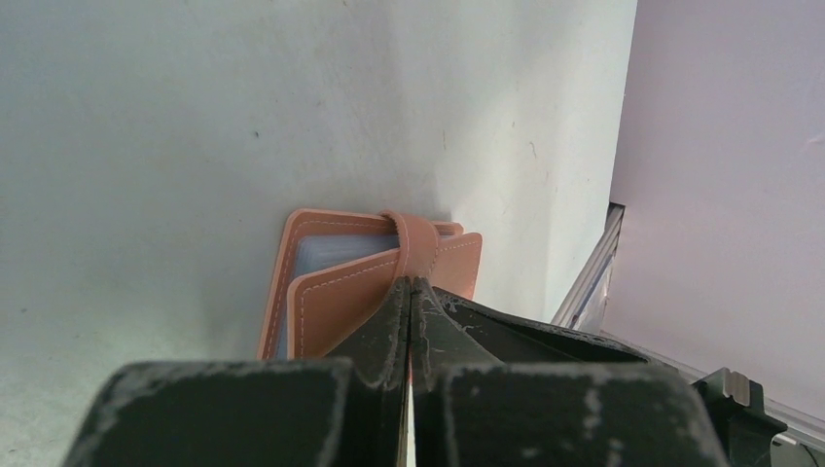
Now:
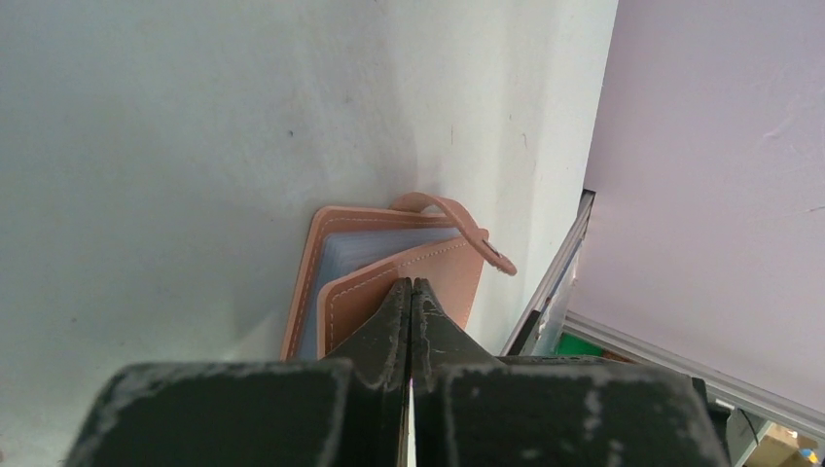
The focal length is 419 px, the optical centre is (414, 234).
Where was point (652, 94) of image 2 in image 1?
[680, 103]
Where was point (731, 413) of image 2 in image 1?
[789, 446]
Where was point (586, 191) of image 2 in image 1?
[613, 204]
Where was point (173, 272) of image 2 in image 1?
[132, 268]
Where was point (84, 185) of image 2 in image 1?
[30, 177]
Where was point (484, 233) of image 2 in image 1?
[477, 239]
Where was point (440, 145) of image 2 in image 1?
[431, 151]
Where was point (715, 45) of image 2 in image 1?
[747, 48]
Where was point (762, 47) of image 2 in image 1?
[800, 47]
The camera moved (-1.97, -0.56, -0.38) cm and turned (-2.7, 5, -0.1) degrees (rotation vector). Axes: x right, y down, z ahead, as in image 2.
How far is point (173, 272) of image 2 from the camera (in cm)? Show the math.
Same point in image 1: (132, 268)
Lens distortion: small
Corrected for the turn = (132, 268) rotated by (2.7, -5, 0.1) degrees = (76, 249)
Disparity in x = 76 − 173 = -97 px
Pixels from centre = 76 − 414 = -338 px
Depth = (focal length × move right − pixels from centre × move ahead) / disparity = (419 × (-1.97) − (-338) × (-0.38)) / (-97) = (-825.43 − 128.44) / (-97) = -953.87 / (-97) = 9.8 cm
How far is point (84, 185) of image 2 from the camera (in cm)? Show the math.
Same point in image 1: (30, 177)
Lens distortion: small
Corrected for the turn = (30, 177) rotated by (2.7, -5, 0.1) degrees = (-47, 150)
Disparity in x = -47 − 84 = -131 px
Pixels from centre = -47 − 414 = -461 px
Depth = (focal length × move right − pixels from centre × move ahead) / disparity = (419 × (-1.97) − (-461) × (-0.38)) / (-131) = (-825.43 − 175.18) / (-131) = -1000.61 / (-131) = 7.6 cm
